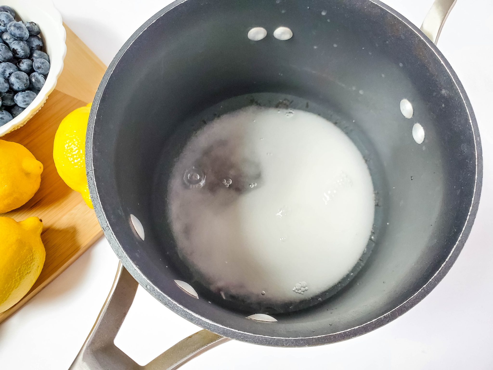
**Question:** How about the water in pan, does it exceed 0.23m across? (Y/N)
**Answer:** N

**Question:** camera to the water in pan distance pls
Reply in plain English.
**Answer:** About 0.38m.

**Question:** How much is the distance from the water in pan at (x=270, y=206) to the lemon at (x=73, y=151)? Reply in plain English.
**Answer:** ~0.17m

